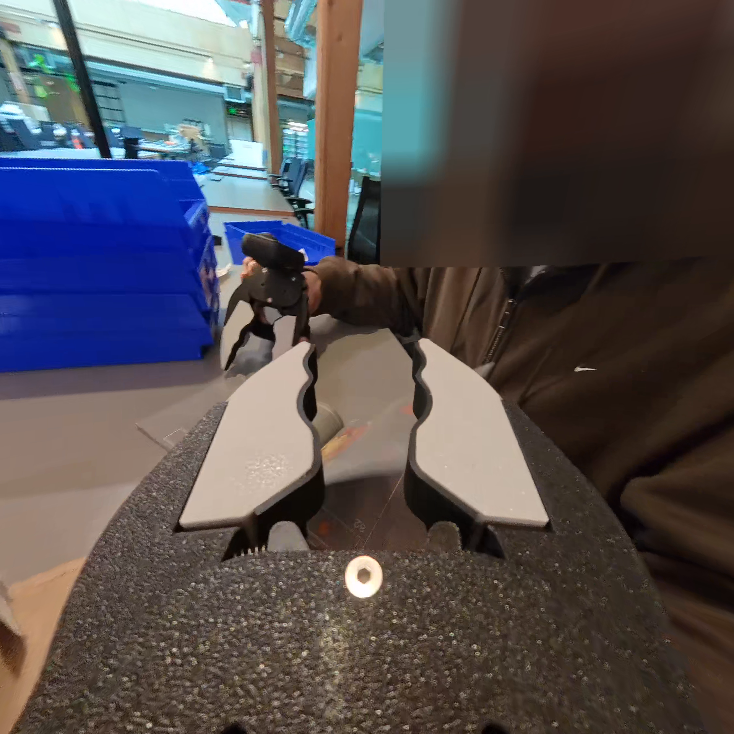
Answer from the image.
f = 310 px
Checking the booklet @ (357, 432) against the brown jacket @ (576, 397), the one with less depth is the brown jacket.
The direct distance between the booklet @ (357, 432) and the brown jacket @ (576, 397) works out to 21.9 centimetres.
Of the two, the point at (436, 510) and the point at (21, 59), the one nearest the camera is the point at (436, 510).
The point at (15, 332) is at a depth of 34.2 centimetres.
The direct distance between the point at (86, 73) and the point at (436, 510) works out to 186.5 centimetres.
